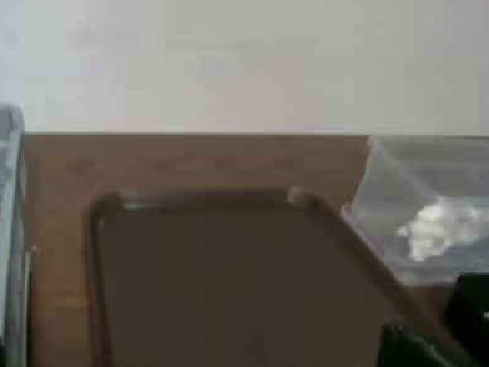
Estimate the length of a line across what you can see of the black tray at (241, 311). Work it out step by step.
Real size ≈ 28.0 cm
Edge pixels: (91, 307), (390, 306)
Size in the image = sqrt((390 - 91)^2 + (307 - 306)^2) = 299 px
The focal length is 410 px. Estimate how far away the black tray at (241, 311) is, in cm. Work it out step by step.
Depth = focal length * real size / size in the image = 410 * 28.0 / 299 = 38.4 cm
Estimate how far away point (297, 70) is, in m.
0.650
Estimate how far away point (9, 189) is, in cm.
30.8
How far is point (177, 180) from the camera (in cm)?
53.8
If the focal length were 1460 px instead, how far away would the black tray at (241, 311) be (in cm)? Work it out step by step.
Depth = focal length * real size / size in the image = 1460 * 28.0 / 299 = 136.7 cm
